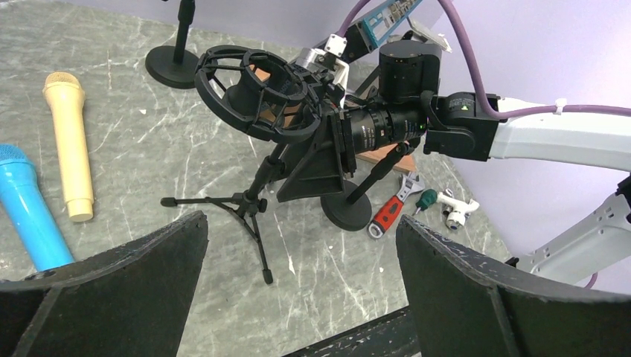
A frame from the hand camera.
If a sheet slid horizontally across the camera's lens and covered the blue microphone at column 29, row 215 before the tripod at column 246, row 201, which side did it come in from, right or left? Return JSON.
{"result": "left"}
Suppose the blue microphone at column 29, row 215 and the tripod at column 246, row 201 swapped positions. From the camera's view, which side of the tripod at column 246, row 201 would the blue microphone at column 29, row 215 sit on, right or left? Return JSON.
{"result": "right"}
